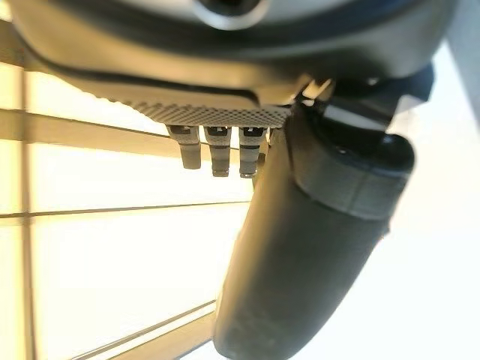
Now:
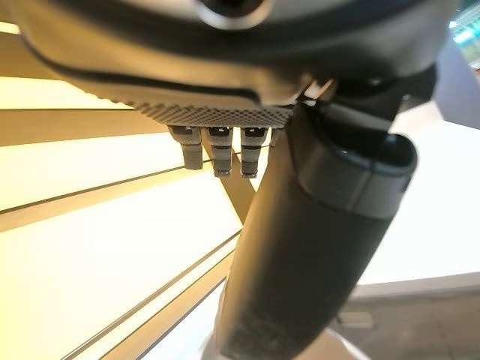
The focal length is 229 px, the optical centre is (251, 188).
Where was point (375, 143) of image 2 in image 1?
on the gripper
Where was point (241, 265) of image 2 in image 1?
on the gripper
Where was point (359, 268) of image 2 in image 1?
on the gripper
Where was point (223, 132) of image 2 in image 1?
on the gripper
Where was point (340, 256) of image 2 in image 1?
on the gripper
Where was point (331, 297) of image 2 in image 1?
on the gripper
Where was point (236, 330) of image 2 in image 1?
on the gripper
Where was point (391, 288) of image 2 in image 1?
out of view
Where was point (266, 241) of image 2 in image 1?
on the gripper
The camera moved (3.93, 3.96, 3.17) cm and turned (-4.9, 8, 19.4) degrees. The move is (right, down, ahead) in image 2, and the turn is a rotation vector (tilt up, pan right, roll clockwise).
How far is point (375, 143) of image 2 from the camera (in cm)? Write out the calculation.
Same point in image 1: it moves with the camera, so can't triangulate
Depth ≈ 5.2 cm
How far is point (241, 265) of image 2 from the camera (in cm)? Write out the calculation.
Same point in image 1: it moves with the camera, so can't triangulate
Depth ≈ 7.3 cm
